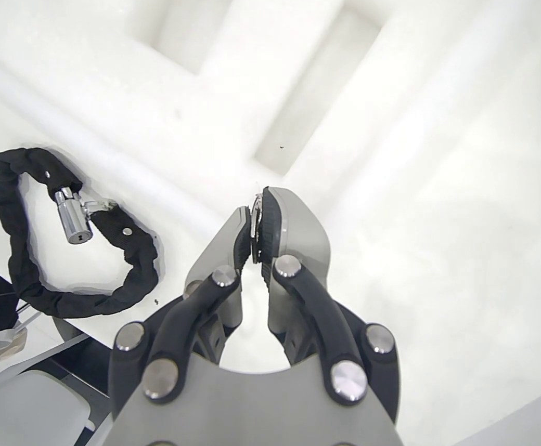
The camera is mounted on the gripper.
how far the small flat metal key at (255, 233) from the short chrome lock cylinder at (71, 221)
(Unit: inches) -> 6.6 in
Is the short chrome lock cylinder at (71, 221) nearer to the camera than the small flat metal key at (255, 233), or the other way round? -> the small flat metal key
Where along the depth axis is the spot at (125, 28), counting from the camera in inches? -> 5.1 in
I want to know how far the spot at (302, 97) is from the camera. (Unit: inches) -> 5.1 in
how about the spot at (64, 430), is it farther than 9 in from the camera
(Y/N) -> Y
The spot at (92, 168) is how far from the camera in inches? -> 8.3 in
